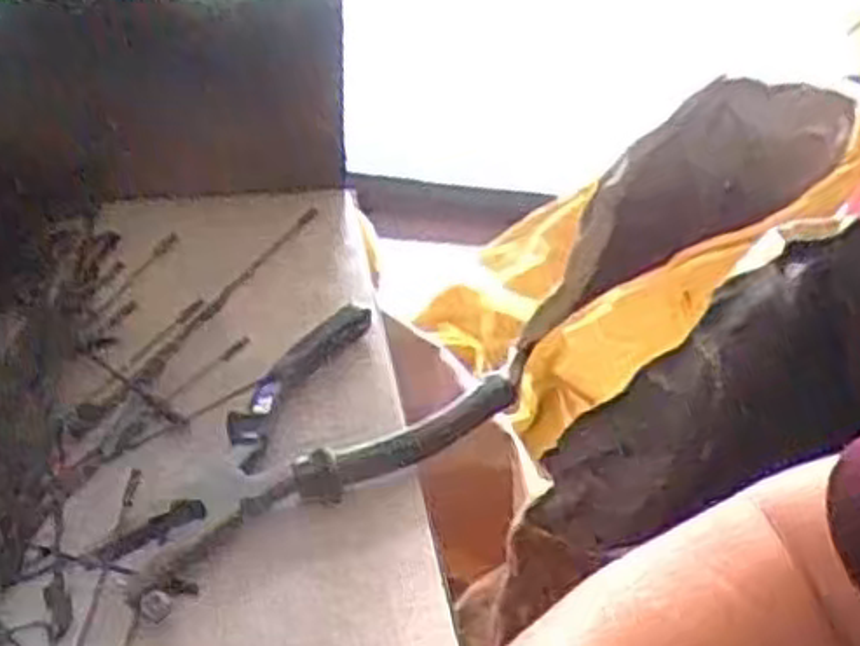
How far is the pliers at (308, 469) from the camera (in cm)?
43.0
